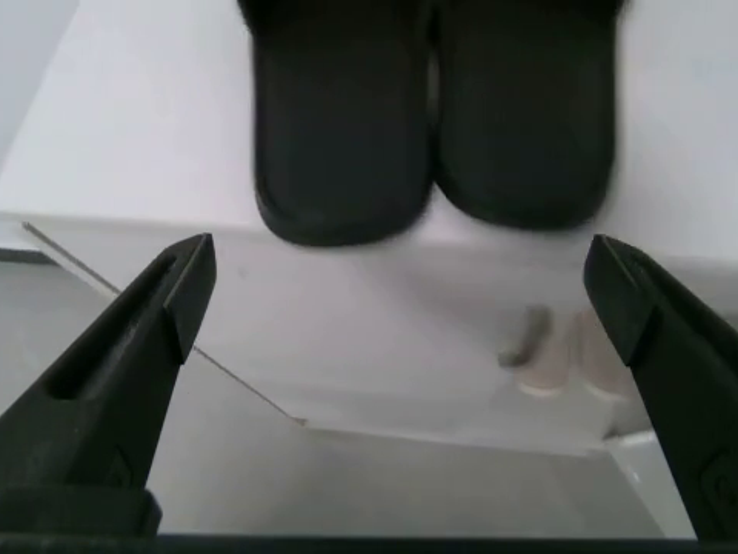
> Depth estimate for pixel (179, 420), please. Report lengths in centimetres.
97.4
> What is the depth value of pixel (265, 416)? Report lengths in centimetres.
96.9
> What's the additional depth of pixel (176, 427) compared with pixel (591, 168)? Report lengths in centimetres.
74.2
